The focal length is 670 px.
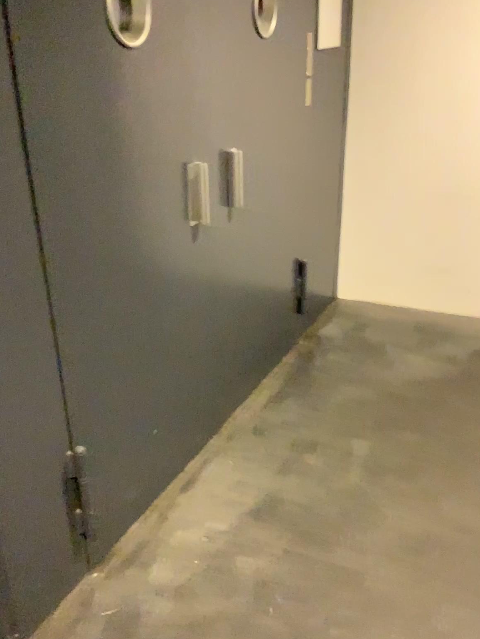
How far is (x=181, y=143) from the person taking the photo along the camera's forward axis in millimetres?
2132

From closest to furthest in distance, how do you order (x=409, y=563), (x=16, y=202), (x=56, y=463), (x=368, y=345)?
(x=16, y=202) < (x=56, y=463) < (x=409, y=563) < (x=368, y=345)

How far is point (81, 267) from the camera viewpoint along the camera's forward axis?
177cm

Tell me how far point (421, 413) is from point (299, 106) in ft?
4.81

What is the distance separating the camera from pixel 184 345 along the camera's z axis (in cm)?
240

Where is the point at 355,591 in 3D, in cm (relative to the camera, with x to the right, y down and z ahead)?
(33, 79, 192)

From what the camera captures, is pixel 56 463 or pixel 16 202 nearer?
pixel 16 202

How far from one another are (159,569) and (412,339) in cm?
196

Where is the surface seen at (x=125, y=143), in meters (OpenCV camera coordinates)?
(-0.32, -0.49, 1.86)

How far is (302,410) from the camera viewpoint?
2.84 meters

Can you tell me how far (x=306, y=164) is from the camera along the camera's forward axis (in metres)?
3.26

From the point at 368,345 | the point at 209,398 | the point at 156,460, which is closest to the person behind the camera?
the point at 156,460

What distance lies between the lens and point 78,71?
1620 mm

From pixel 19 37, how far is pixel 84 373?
0.87 metres

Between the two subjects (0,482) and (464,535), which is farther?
(464,535)

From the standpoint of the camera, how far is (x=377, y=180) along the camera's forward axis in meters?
3.66

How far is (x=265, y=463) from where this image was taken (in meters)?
2.50

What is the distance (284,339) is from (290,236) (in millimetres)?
522

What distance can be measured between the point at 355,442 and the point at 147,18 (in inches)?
66.2

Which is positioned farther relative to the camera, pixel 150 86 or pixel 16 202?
pixel 150 86

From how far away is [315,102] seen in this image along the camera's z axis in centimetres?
328

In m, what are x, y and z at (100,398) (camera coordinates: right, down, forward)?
(-0.41, 0.23, 1.95)

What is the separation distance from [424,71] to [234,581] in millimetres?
2610
